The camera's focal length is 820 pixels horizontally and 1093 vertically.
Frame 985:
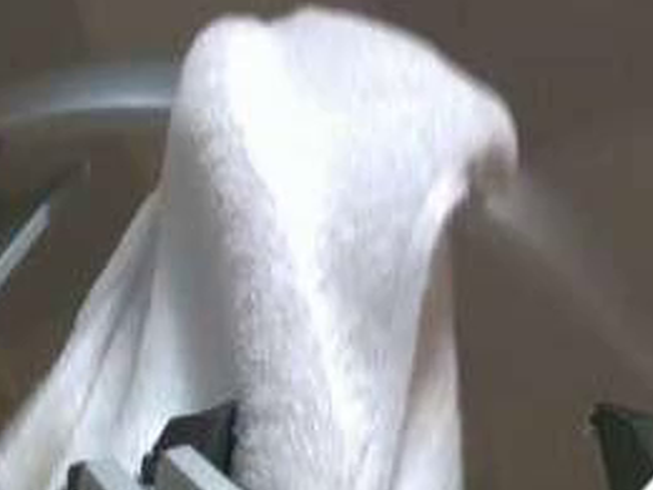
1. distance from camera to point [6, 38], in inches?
Roughly 35.7 inches
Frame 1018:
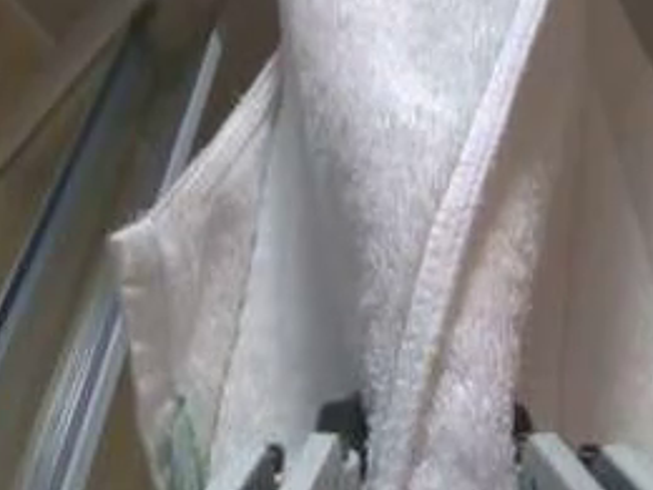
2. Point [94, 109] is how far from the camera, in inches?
Roughly 19.6 inches
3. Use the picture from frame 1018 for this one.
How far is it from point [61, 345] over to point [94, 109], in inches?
Roughly 6.0 inches
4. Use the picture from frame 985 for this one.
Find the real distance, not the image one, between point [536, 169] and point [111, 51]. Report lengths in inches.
Roughly 18.1 inches
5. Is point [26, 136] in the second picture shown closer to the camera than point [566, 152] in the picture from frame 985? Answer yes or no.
Yes
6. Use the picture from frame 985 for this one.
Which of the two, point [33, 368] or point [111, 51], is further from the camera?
Point [33, 368]
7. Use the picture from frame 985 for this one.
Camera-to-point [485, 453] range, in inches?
Roughly 37.9 inches
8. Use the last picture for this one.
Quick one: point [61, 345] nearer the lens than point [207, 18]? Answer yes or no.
Yes
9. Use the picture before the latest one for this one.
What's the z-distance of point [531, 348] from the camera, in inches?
Roughly 35.4 inches
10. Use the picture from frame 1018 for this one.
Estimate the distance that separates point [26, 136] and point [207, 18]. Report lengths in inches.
Roughly 7.2 inches
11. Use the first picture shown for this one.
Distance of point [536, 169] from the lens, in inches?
Roughly 32.9 inches
